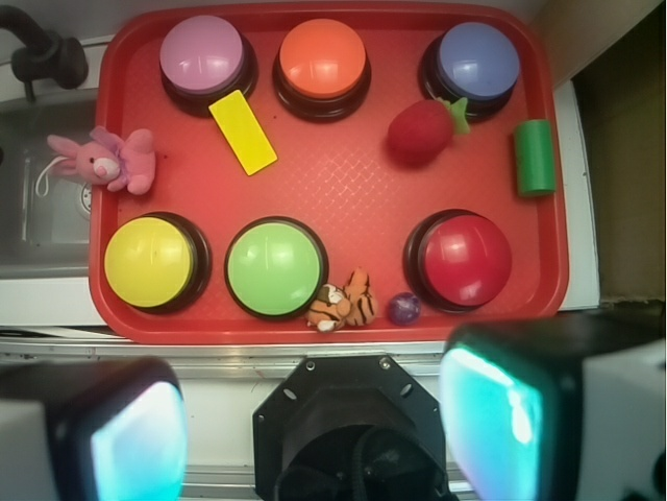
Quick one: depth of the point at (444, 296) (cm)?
The depth is 27.2 cm.
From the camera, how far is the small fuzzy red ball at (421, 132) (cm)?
Depth: 27.0 cm.
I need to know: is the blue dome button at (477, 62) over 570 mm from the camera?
No.
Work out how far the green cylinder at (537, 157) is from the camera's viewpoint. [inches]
Roughly 11.1 in from the viewpoint.
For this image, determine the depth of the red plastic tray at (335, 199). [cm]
The red plastic tray at (335, 199) sits about 30.7 cm away.
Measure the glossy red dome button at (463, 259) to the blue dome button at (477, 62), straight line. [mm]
Roughly 167 mm in a straight line.
